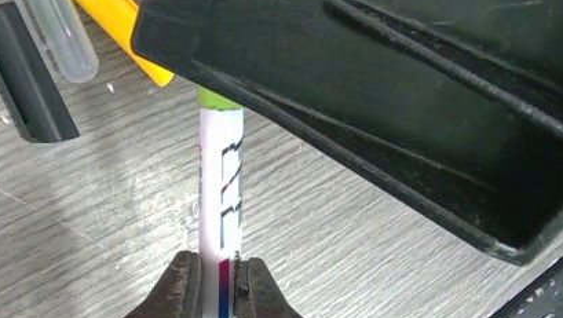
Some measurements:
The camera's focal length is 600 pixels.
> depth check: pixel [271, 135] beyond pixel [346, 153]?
Yes.
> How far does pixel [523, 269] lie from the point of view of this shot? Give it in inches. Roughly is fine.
13
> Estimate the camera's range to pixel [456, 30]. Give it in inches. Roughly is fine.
4
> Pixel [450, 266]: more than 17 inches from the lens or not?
No.
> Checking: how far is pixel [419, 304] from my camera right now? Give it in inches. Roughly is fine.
11
